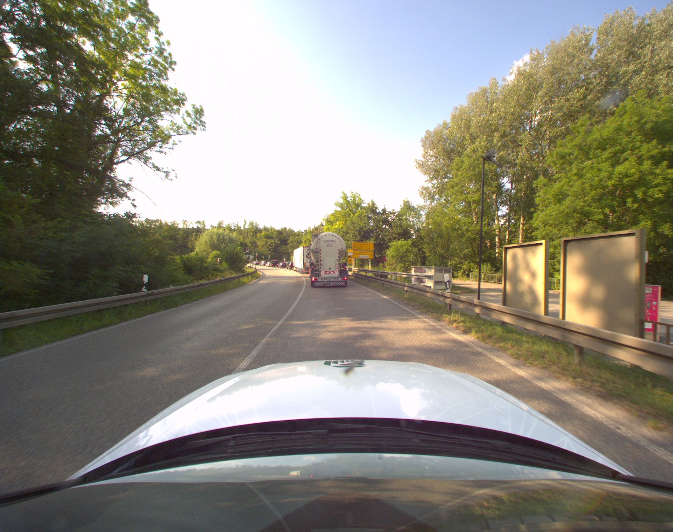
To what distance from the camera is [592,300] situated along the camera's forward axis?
178 inches

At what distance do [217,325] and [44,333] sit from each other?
341 cm

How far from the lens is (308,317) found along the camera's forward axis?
7.48 m

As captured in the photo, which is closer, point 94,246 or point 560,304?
point 560,304

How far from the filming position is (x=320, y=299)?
11.4m

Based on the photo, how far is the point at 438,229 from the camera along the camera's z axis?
2175 cm

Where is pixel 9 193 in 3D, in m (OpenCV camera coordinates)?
(-9.70, -2.04, 7.37)

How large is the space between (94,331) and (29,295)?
10.1ft

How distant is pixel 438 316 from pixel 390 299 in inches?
158

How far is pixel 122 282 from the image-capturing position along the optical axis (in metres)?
8.57

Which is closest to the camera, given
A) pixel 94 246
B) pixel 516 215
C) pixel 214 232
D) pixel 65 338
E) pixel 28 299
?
pixel 65 338

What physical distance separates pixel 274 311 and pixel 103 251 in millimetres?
6212

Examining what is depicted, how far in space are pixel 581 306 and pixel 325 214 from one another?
140 ft

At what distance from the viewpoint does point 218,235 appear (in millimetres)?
58819

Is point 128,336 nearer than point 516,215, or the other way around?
point 128,336

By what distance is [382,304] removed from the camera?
9.82 metres

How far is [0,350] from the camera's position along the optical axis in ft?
15.4

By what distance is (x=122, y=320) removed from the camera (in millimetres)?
7387

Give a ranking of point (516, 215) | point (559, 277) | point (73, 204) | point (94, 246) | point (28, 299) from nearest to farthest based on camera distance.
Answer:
point (559, 277), point (28, 299), point (94, 246), point (73, 204), point (516, 215)

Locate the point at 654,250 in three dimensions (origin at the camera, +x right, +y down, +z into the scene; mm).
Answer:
(26192, -1129, 21021)

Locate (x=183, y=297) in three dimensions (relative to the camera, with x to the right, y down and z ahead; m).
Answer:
(-7.26, 1.47, 11.58)

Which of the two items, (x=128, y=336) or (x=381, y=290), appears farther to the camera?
(x=381, y=290)

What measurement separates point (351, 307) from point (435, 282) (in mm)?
12642
